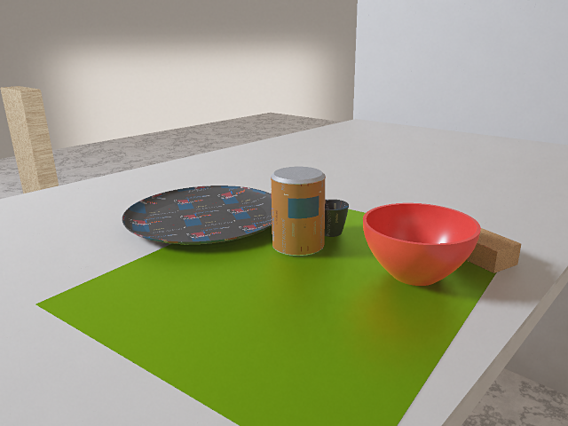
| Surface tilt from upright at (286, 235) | 0 degrees |
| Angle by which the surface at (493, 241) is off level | 0 degrees |
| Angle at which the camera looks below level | 21 degrees |
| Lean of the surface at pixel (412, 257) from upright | 17 degrees |
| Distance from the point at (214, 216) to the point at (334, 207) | 20.0 cm |
